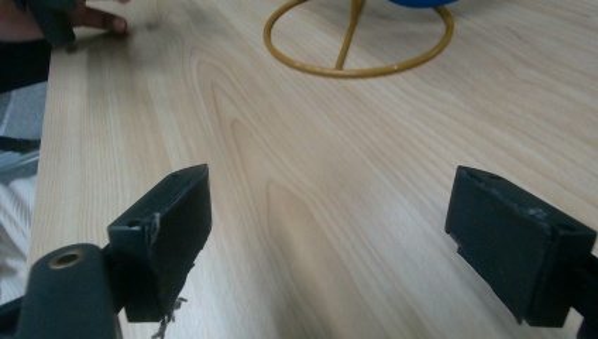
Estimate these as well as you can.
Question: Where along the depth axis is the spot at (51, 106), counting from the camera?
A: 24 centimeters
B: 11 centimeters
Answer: A: 24 centimeters

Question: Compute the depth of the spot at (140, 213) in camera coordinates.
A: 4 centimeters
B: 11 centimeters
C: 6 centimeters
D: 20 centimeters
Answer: C: 6 centimeters

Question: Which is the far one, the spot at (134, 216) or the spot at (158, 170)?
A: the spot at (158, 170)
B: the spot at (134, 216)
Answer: A: the spot at (158, 170)

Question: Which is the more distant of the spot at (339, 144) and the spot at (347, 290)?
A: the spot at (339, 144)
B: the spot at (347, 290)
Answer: A: the spot at (339, 144)

